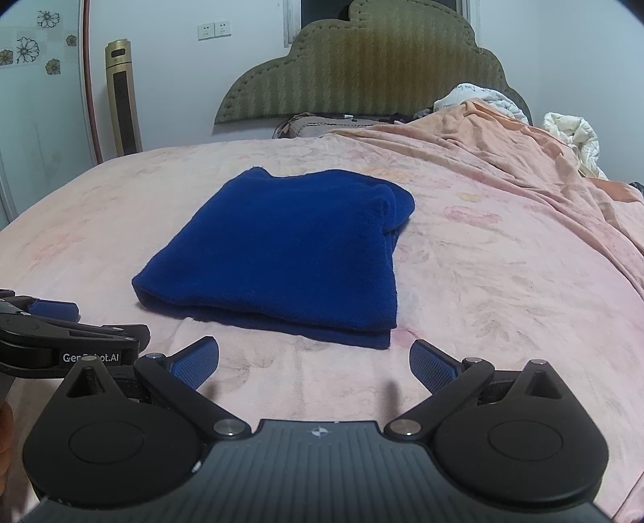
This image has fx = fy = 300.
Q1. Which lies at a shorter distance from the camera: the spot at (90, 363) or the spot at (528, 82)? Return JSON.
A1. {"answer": "spot at (90, 363)"}

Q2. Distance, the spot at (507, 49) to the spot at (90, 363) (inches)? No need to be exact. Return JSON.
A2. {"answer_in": 93}

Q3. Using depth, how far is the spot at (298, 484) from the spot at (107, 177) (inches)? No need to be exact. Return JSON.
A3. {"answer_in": 31}

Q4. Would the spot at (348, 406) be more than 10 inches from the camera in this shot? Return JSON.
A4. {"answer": false}

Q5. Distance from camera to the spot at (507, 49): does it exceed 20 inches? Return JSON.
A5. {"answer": true}

